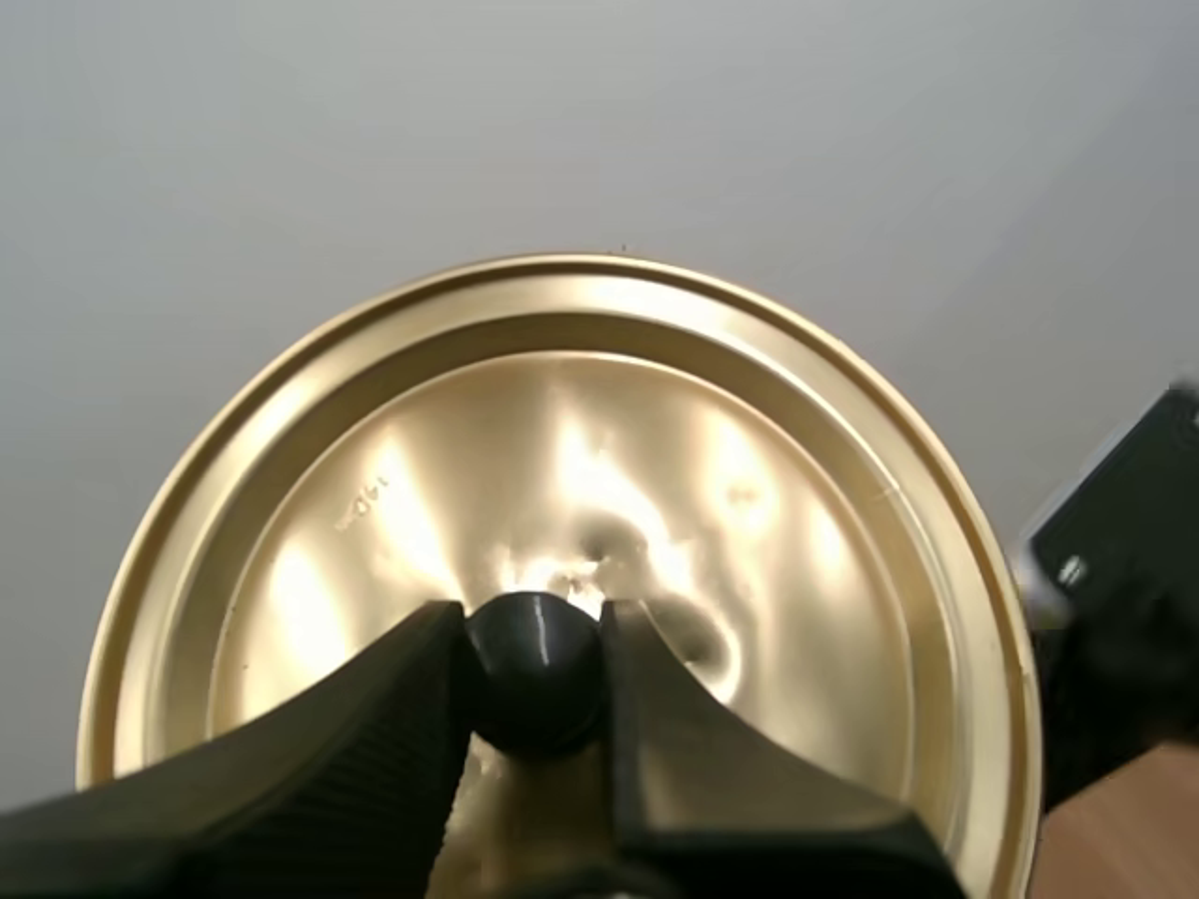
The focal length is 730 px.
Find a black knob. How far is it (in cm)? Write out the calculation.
Location: (538, 675)
Edges: (532, 593), (541, 756)
Size in the image = sqrt((541 - 532)^2 + (756 - 593)^2) = 163 px
Actual size: about 2.6 cm
Depth = focal length * actual size / size in the image = 730 * 2.6 / 163 = 11.6 cm
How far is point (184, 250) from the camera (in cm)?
41.7
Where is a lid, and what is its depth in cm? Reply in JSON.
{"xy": [589, 429], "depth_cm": 15.4}
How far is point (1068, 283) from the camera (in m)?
0.509
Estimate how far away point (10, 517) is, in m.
0.450
